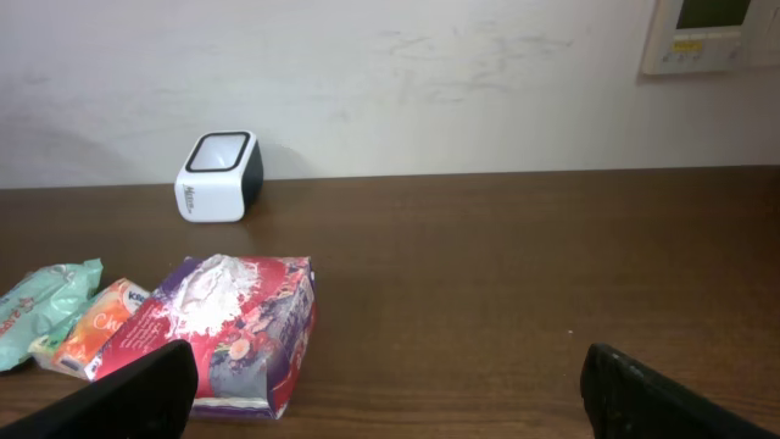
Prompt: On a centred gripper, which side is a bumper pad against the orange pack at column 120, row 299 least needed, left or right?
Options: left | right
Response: right

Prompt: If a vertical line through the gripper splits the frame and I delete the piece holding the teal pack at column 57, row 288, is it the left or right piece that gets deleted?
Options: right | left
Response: left

